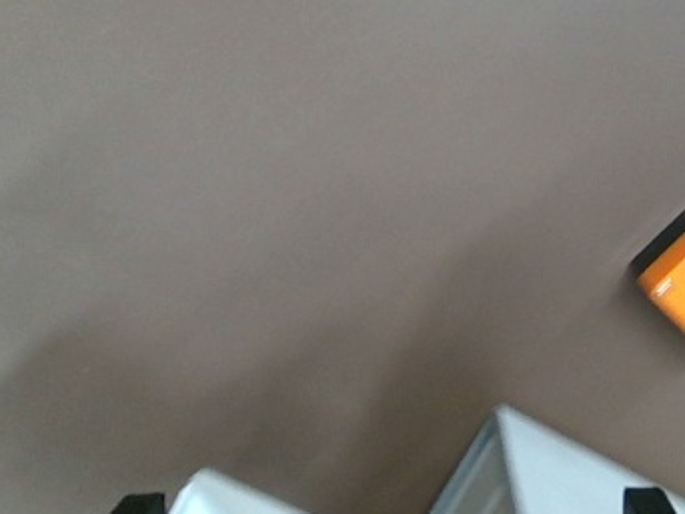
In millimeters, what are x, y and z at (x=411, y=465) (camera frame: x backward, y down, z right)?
(-575, 153, 52)

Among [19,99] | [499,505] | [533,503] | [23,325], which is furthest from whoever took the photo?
[23,325]

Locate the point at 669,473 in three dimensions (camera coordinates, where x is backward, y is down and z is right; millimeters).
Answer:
(-552, 161, 242)

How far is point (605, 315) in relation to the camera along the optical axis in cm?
52.6

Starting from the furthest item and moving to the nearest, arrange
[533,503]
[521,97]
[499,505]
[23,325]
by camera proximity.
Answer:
[23,325], [521,97], [499,505], [533,503]

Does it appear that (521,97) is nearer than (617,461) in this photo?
Yes

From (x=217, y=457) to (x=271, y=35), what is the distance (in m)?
0.306

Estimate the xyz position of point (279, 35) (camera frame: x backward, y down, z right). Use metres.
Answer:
(-0.505, -0.144, -0.040)

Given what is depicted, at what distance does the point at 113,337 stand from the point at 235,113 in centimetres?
18.4

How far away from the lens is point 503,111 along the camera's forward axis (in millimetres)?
499

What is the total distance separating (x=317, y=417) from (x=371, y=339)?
7.2 centimetres

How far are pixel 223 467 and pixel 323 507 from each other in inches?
3.14

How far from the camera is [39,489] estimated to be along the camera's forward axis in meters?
0.616

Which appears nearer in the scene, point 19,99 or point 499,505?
point 499,505

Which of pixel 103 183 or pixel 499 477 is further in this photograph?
pixel 103 183

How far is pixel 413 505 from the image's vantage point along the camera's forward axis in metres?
0.583

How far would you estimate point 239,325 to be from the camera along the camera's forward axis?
56.2 centimetres

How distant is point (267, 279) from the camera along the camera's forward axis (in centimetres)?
55.1

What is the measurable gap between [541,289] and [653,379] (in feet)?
0.351

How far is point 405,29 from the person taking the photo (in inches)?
19.43

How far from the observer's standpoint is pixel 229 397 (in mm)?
578

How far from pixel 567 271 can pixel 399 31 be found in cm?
19.8

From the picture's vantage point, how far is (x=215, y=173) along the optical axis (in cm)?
53.5
